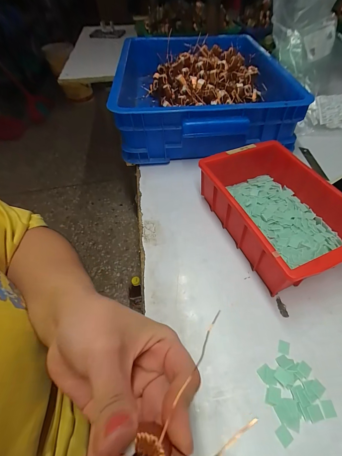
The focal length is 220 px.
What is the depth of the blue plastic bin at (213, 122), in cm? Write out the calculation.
Opposite edges: (106, 103), (314, 98)
Physical size ≈ 45.9 cm
Size in pixels = √((314 − 106)² + (103 − 98)²) = 208 px
Depth = focal length × physical size / size in pixels = 220 × 45.9 / 208 = 48.5 cm
